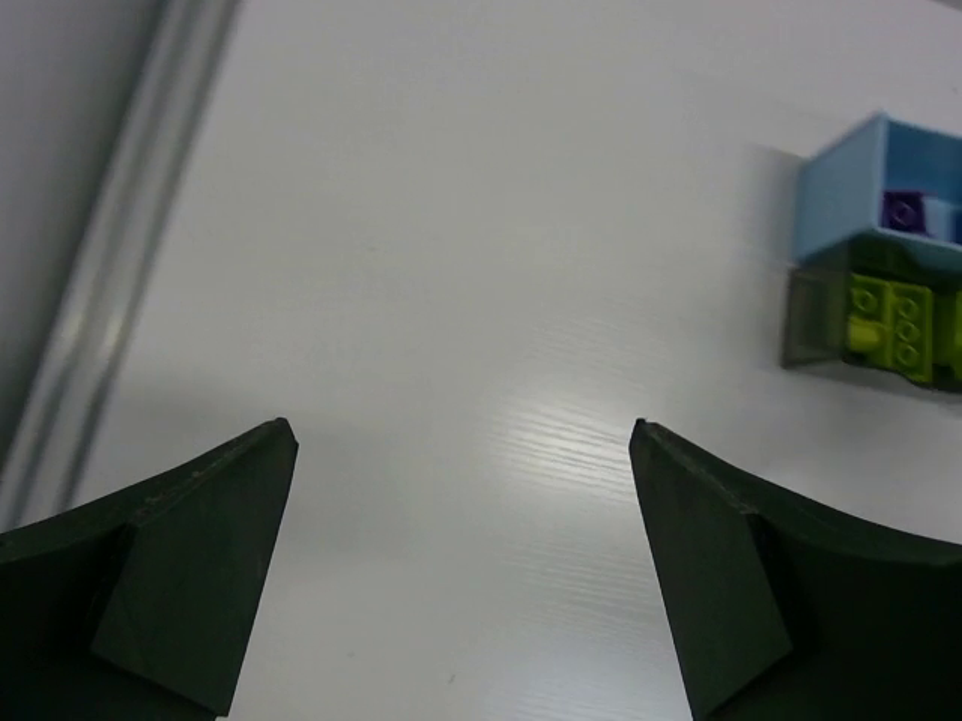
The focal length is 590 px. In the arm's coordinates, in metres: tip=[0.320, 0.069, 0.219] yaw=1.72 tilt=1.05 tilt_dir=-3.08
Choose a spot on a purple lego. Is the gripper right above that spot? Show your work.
Purple lego: at (904, 214)
Where the gripper would land: (423, 453)
Error right in the image ≈ 0.308 m
Error up in the image ≈ 0.150 m
Image right, in the arm's axes = (cos(yaw), sin(yaw)) = (cos(1.72), sin(1.72)) = (-0.149, 0.989)
Image up, in the arm's axes = (-sin(yaw), cos(yaw)) = (-0.989, -0.149)
Move = error right × image right + error up × image up = 0.308 × (-0.149, 0.989) + 0.150 × (-0.989, -0.149) = (-0.194, 0.282) m
Goal = tip + move = (0.320, 0.069) + (-0.194, 0.282) = (0.126, 0.351) m
Distance to move = √((-0.194)² + 0.282²) = 0.342 m
Lined up (within 0.02 m)? 0.342 ≥ 0.02, so no
